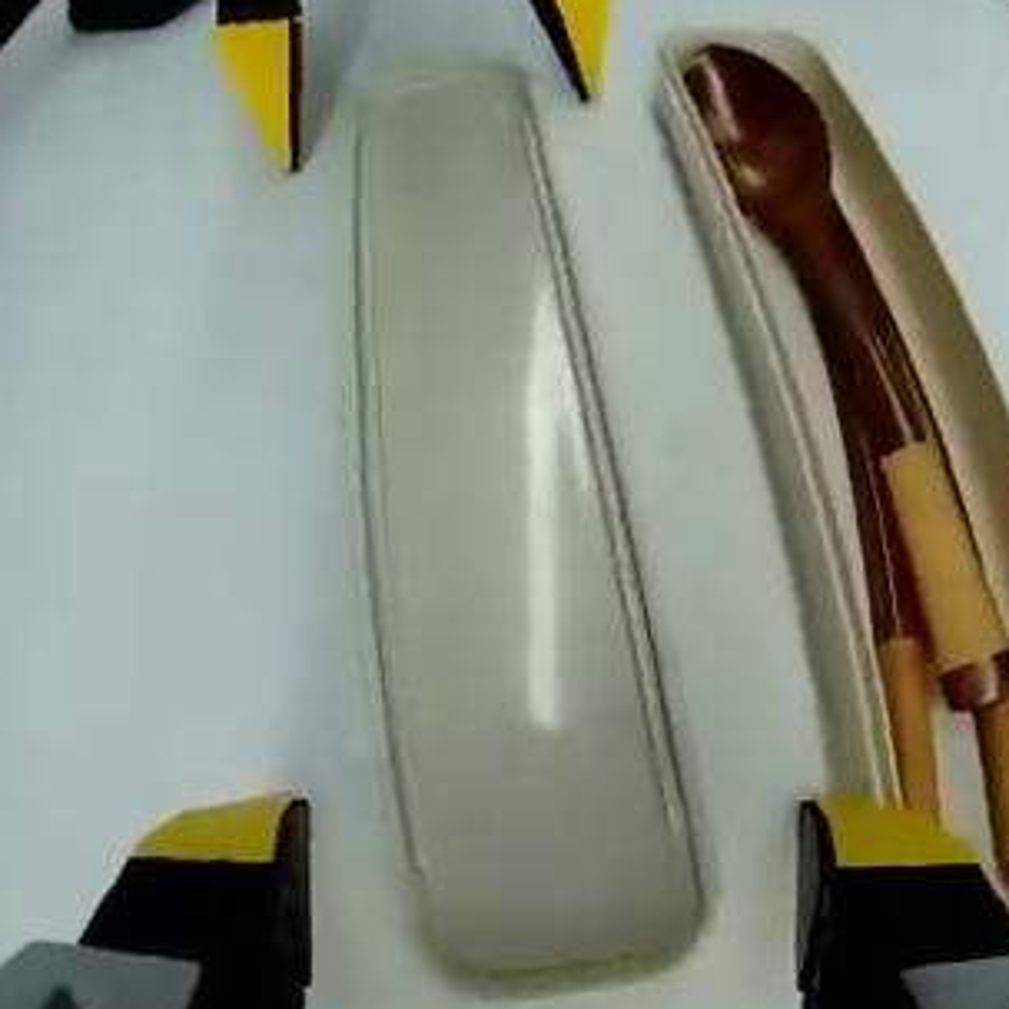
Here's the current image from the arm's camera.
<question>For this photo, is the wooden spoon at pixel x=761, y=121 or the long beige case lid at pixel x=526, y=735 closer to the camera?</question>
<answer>the long beige case lid</answer>
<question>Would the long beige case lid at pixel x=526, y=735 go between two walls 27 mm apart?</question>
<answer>no</answer>
